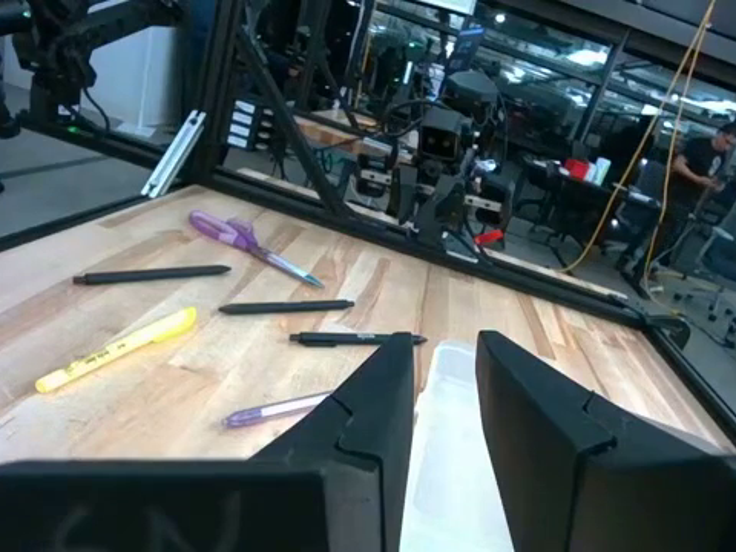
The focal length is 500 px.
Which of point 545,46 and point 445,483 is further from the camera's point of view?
point 545,46

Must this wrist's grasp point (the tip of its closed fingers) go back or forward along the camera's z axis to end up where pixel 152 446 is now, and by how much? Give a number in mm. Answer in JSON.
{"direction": "forward", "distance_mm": 201}

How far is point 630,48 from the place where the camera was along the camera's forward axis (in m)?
4.027

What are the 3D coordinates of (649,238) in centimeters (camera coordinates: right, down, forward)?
(240.7, -32.2, 405.8)

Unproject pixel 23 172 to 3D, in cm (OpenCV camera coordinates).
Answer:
(-180.4, -54.6, 275.5)

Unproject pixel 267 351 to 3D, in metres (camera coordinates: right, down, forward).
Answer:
(-0.085, 0.065, 0.436)

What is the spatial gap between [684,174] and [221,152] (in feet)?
13.782

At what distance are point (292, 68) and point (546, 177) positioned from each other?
246.3cm

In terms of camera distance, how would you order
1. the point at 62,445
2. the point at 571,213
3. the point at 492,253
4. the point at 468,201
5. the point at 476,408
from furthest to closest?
the point at 571,213 > the point at 492,253 > the point at 468,201 > the point at 476,408 > the point at 62,445

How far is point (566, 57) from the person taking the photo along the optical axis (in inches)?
163.64

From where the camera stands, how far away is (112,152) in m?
0.806

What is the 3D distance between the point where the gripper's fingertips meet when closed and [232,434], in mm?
268

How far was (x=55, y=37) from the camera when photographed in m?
0.720

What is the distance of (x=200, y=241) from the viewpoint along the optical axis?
599 millimetres

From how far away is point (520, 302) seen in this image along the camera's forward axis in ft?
2.330

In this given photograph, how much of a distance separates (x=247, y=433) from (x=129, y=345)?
12.1 cm

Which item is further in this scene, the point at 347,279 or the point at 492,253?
the point at 492,253

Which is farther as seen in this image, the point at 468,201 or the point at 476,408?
the point at 468,201

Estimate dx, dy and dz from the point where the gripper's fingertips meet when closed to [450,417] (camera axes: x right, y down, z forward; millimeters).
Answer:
(52, 105, 321)

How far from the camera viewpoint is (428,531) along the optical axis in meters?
0.323

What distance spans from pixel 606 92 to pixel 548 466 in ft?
15.930

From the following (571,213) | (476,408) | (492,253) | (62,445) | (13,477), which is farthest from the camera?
(571,213)

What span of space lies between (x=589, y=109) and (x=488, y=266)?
414.3cm

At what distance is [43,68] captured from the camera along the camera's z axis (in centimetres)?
74.7

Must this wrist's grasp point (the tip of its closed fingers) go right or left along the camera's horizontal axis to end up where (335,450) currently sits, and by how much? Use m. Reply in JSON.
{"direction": "left", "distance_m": 0.023}

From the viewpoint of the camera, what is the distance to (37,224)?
53.7 centimetres

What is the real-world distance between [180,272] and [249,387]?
0.181 m
